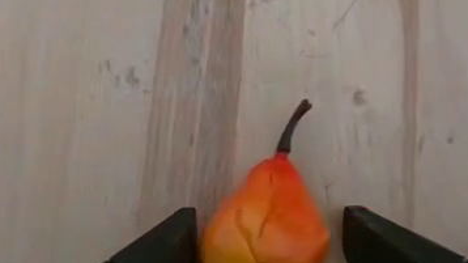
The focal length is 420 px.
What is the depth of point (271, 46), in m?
0.113
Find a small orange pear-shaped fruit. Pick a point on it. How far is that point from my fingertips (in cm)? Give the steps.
Where the fingertips would meet: at (268, 222), depth: about 10.9 cm
Small orange pear-shaped fruit: at (263, 240), depth: about 8.5 cm
Forward = object depth - fingertip depth = 8.5 - 10.9 = -2.4 cm
Right of the fingertips: about -0.3 cm
Down from the fingertips: about 0.0 cm
Total distance = sqrt(forward^2 + right^2 + down^2) = sqrt((-2.4)^2 + (-0.3)^2 + 0.0^2) = 2.4 cm
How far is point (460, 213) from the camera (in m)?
0.103
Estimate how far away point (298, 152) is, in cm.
10.9
